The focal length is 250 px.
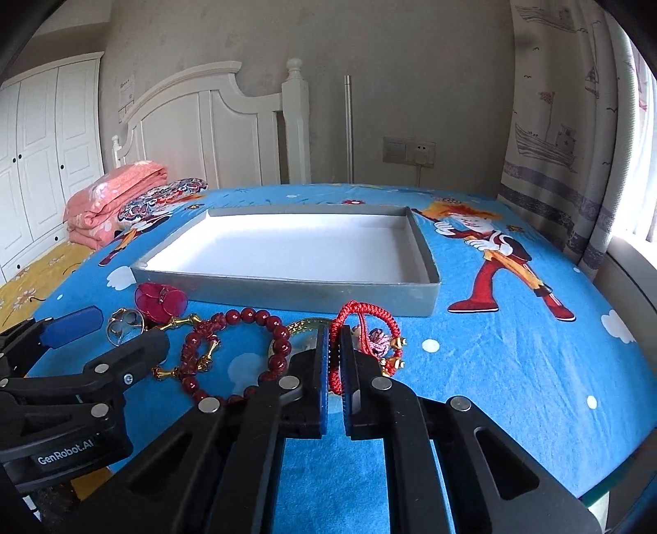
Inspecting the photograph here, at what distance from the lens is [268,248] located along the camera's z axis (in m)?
0.285

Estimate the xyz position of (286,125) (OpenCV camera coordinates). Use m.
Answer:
(-0.151, -0.509, 0.768)

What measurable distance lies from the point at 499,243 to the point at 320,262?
0.250 m

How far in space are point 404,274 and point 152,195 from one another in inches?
35.12

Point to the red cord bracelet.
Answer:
[372, 318]

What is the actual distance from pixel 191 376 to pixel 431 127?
87.2cm

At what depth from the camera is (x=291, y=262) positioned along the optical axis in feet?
0.851

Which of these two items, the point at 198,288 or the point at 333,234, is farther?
the point at 333,234

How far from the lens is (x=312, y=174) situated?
90.3 centimetres

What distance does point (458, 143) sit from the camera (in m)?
0.674

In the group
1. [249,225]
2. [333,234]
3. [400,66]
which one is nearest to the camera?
[333,234]

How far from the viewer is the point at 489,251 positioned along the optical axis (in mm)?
274

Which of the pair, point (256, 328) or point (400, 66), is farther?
point (400, 66)

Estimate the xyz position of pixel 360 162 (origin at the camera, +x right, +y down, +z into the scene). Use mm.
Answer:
(106, -382, 824)

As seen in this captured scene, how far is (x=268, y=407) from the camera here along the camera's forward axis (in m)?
0.064

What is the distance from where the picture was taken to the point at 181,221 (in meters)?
0.405

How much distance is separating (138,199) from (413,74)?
3.402 feet

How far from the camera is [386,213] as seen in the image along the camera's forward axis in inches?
12.46
